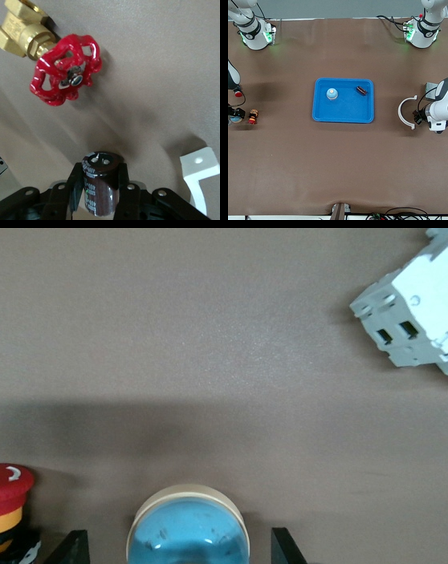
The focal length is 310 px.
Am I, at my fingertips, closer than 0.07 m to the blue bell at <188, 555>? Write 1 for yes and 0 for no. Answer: 1
